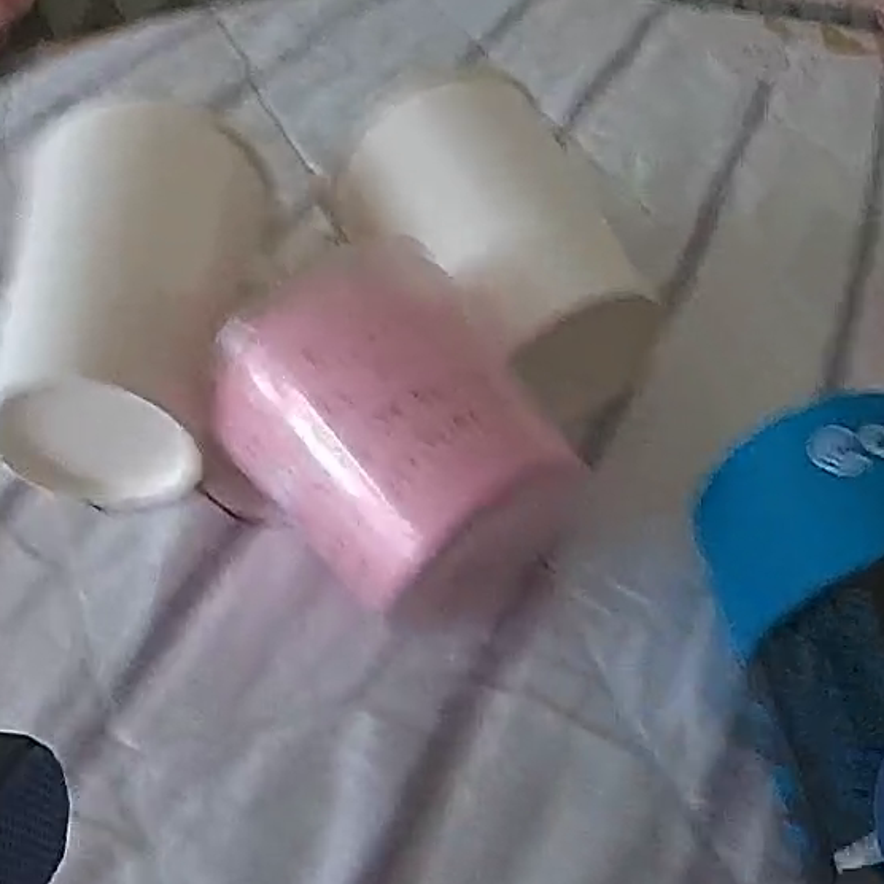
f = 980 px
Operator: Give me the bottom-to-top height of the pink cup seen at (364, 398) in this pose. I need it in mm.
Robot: About 56 millimeters
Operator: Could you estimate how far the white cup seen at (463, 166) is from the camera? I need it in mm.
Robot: About 247 millimeters
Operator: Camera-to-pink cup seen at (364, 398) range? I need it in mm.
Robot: About 194 millimeters
